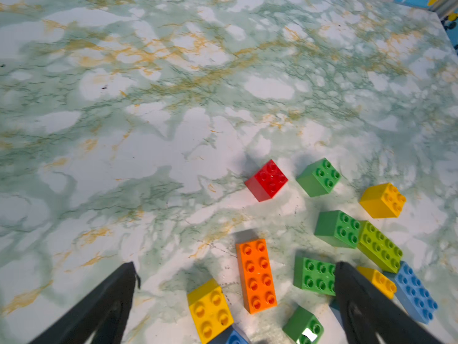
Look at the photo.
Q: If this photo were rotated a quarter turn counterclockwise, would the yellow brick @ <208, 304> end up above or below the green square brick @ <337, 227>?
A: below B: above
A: A
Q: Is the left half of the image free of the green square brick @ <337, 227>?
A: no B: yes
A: B
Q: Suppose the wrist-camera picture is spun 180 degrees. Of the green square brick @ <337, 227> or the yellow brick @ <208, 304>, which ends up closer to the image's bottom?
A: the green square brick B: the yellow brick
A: A
